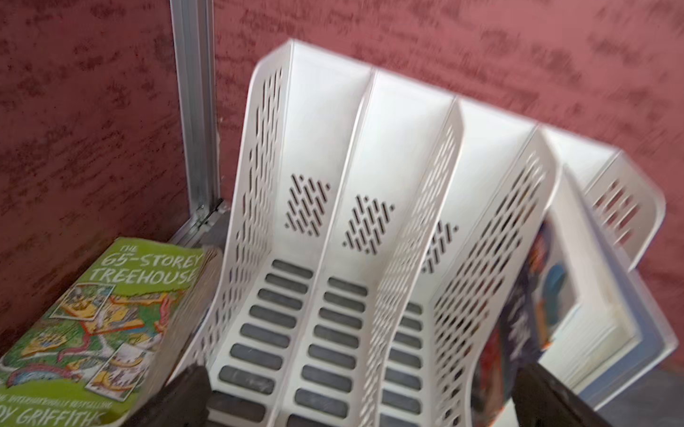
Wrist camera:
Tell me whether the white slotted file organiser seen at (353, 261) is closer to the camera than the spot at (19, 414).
no
